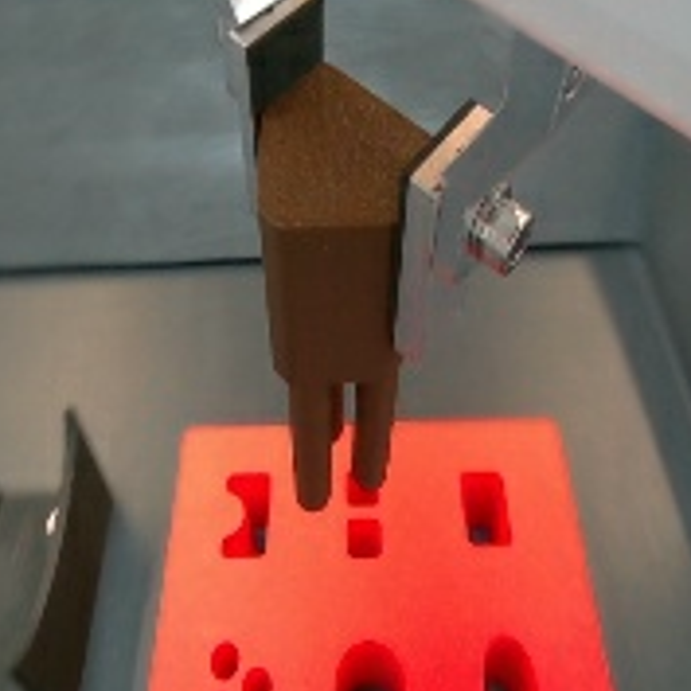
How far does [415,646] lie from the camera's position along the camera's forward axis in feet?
1.01

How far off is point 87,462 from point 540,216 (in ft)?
1.24

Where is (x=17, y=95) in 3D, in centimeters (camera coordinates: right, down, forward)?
(-28.0, -16.0, 50.9)

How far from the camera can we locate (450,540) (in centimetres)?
33.6

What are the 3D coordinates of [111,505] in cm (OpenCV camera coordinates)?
(-16.0, 8.2, 40.6)

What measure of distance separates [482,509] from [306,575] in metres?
0.12

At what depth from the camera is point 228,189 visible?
51.6cm

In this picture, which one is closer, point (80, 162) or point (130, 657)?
point (130, 657)

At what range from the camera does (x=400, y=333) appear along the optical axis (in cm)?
14.4

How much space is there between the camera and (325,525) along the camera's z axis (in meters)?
0.34

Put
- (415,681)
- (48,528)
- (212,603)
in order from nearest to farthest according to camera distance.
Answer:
(415,681) < (212,603) < (48,528)

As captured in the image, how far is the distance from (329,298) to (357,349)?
0.02 metres

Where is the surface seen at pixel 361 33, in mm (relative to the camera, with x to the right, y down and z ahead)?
(12, -193, 510)

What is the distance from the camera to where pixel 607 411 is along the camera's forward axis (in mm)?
437

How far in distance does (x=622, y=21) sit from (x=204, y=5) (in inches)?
19.81

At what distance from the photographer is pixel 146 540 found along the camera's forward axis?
395mm

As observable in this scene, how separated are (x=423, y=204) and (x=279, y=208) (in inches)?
1.19

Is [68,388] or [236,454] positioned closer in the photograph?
[236,454]

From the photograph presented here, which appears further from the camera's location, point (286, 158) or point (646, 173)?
point (646, 173)

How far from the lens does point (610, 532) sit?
390mm

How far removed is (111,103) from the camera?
1.690ft

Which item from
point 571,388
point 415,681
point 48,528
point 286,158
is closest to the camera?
point 286,158

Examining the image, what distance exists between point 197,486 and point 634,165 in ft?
1.31
